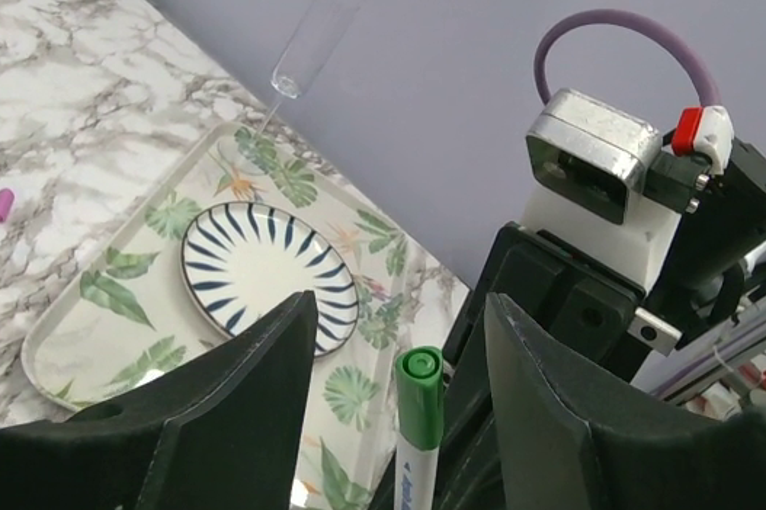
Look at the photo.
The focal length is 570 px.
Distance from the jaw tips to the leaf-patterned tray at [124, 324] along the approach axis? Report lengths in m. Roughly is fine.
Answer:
Still 0.17 m.
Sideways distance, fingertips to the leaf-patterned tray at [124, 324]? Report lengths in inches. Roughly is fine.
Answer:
10 in to the left to line up with the leaf-patterned tray at [124, 324].
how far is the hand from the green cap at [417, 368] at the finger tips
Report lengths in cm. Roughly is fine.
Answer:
The gap is 2 cm.
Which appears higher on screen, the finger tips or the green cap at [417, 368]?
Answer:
The finger tips are higher in the shot.
